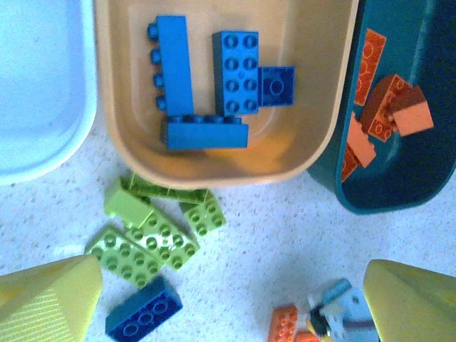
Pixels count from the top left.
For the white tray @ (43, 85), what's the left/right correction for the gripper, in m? Probably 0.130 m left.
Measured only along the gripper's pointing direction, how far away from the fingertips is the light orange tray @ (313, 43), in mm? Something like 176 mm.
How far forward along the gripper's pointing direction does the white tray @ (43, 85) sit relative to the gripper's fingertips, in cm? 12.4 cm.
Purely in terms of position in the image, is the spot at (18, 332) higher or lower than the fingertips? In the image, the spot at (18, 332) appears lower than the fingertips.
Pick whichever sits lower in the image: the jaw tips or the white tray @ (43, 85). The jaw tips are lower in the image.
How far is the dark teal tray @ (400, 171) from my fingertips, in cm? The fingertips are 31.2 cm from the dark teal tray @ (400, 171).
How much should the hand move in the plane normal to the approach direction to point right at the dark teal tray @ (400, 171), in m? The sideways and vertical offset from the gripper's axis to the dark teal tray @ (400, 171) is 0.199 m right and 0.077 m down.
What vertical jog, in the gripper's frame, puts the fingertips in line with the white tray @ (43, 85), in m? For the arm to point straight at the white tray @ (43, 85), its up/down shift in the gripper's own frame is 0.039 m up.
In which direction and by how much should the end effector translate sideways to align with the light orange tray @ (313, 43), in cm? 6.4 cm right, more or less.
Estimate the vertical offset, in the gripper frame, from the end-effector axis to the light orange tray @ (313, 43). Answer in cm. The gripper's vertical error to the light orange tray @ (313, 43), expressed in its own frame, is 6.4 cm up.
